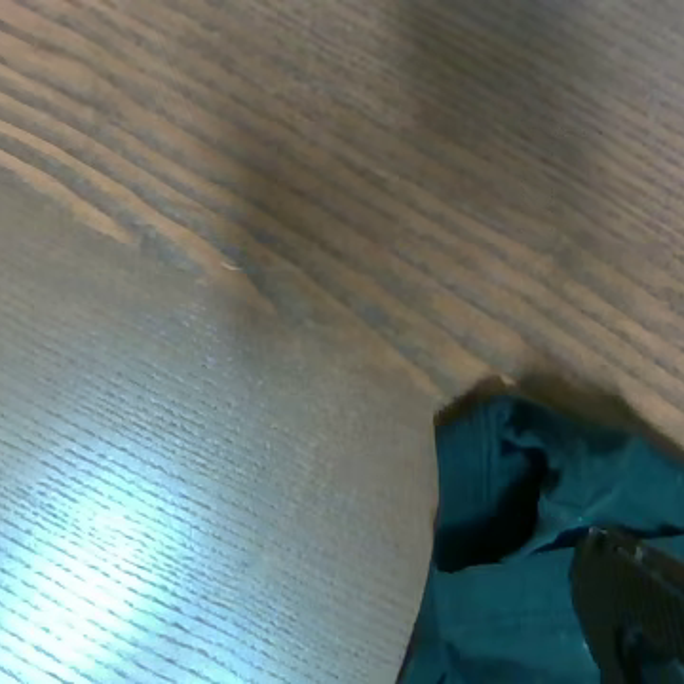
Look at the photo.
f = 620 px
sideways move to the dark garment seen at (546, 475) (mm) ... right 98
end effector to the dark garment axial (mm) ... 111
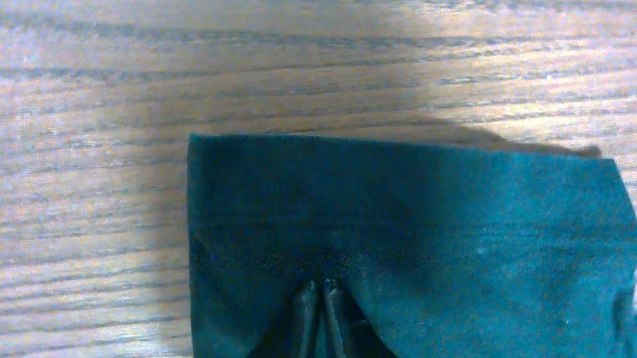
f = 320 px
sideways move to the dark garment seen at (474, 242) (mm) ... right 48
end effector to the dark garment axial (mm) ... 11
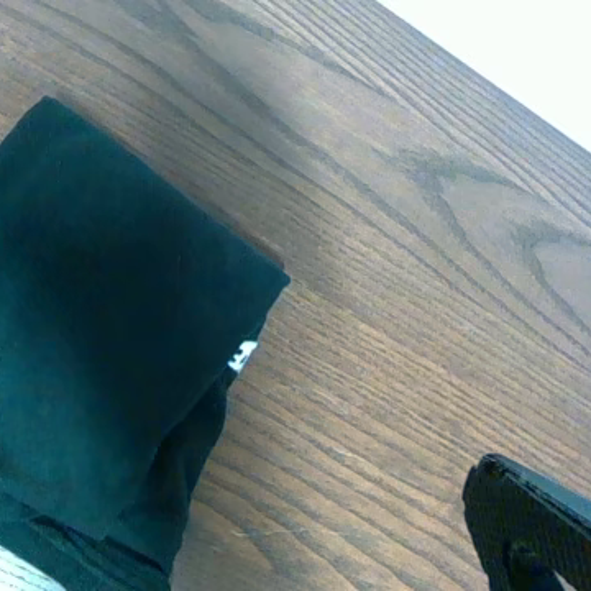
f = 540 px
sideways move to the dark garment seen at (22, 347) (mm) ... left 80
end effector to the small white label axial (mm) ... 156
